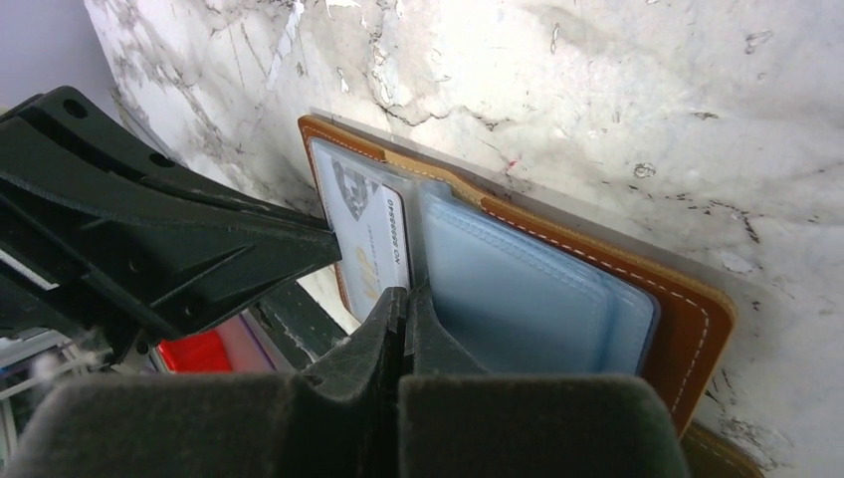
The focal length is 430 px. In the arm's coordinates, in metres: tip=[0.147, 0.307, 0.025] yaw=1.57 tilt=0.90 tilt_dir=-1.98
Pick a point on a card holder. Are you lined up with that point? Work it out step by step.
Card holder: pixel (693, 331)
Spot straight below the gripper: (436, 281)
Error right in the picture ~ 0.079 m
Error up in the picture ~ 0.034 m, ignoring height (the point only appears below the landing spot because of the viewpoint)
Picture right, in the arm's axes = (cos(yaw), sin(yaw)) = (cos(1.57), sin(1.57)) = (0.001, 1.000)
Picture up, in the arm's axes = (-sin(yaw), cos(yaw)) = (-1.000, 0.001)
Move = error right * picture right + error up * picture up = 0.079 * (0.001, 1.000) + 0.034 * (-1.000, 0.001) = (-0.034, 0.079) m
Goal = tip + move = (0.147, 0.307) + (-0.034, 0.079) = (0.113, 0.386) m
Distance to move = sqrt((-0.034)**2 + 0.079**2) = 0.086 m
Lined up (within 0.02 m)? 0.086 >= 0.02, so no
